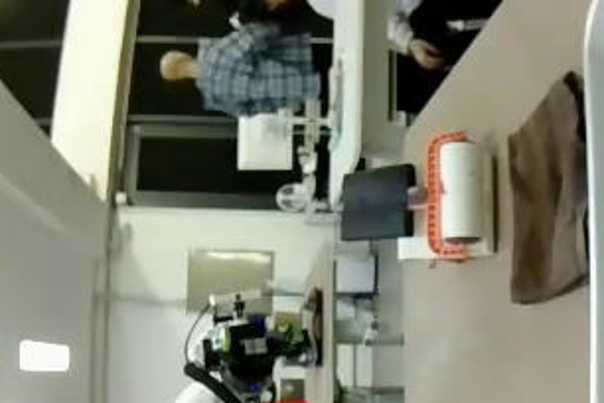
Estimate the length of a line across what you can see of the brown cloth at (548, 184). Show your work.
Physical size ~ 17.1 cm
Edges: (546, 98), (551, 297)
Size in the image = sqrt((551 - 546)**2 + (297 - 98)**2) = 199 px
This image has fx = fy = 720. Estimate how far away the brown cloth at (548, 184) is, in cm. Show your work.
Depth = focal length * physical size / size in the image = 720 * 17.1 / 199 = 61.9 cm
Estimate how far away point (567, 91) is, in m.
0.552
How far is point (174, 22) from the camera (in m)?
6.045
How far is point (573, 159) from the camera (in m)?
0.543
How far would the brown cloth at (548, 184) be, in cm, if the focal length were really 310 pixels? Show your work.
Depth = focal length * physical size / size in the image = 310 * 17.1 / 199 = 26.6 cm
